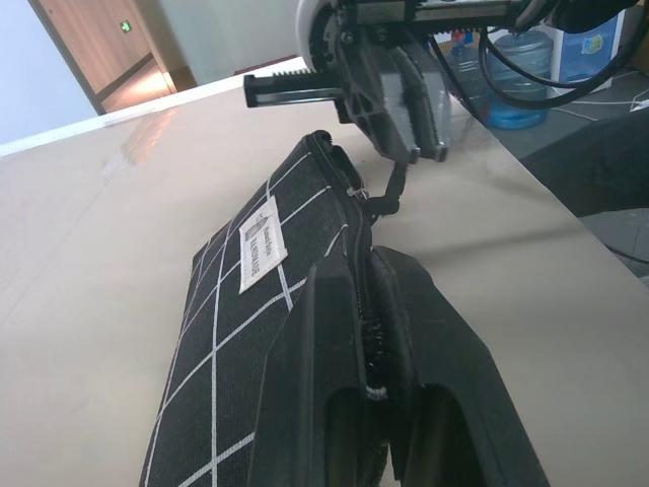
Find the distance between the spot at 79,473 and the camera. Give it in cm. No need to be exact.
19
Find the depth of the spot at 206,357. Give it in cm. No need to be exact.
15
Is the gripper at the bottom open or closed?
It is closed on the edge of the item between its fingers.
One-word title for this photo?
Pouch
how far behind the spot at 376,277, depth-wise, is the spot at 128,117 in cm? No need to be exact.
61
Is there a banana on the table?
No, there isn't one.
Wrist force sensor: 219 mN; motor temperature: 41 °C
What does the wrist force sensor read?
219 mN
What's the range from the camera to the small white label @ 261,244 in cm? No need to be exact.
17
